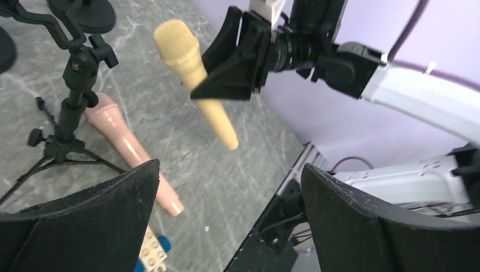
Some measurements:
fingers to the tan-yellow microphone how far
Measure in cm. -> 17.6cm
